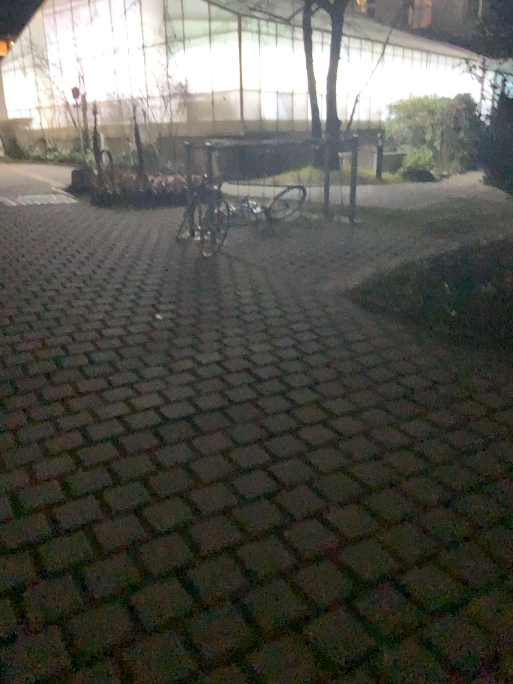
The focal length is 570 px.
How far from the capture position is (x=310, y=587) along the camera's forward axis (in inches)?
74.8

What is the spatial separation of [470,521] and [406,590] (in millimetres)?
505

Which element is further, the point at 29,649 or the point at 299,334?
the point at 299,334

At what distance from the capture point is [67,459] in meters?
2.64

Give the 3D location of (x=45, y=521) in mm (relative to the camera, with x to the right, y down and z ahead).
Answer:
(-816, 725, 2221)

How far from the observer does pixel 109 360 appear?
3756mm

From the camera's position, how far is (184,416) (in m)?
3.04

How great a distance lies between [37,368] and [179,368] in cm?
90

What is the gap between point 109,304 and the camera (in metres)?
4.82

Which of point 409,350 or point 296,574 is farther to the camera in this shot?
point 409,350

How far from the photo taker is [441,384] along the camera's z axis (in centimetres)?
345

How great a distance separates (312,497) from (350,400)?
0.97 meters

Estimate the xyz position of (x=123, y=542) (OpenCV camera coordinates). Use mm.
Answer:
(-487, 764, 2100)

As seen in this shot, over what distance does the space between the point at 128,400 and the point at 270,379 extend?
33.8 inches

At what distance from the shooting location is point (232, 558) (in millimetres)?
2031

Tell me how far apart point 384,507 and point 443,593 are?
0.47 metres

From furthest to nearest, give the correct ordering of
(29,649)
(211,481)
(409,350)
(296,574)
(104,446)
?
(409,350) → (104,446) → (211,481) → (296,574) → (29,649)

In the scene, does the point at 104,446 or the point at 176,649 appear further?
the point at 104,446

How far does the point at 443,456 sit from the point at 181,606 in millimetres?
1447

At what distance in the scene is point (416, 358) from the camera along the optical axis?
12.6ft

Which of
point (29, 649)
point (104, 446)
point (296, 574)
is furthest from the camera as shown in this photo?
point (104, 446)

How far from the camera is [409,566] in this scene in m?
2.00

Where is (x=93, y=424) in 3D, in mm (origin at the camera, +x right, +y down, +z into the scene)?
(-836, 466, 2951)
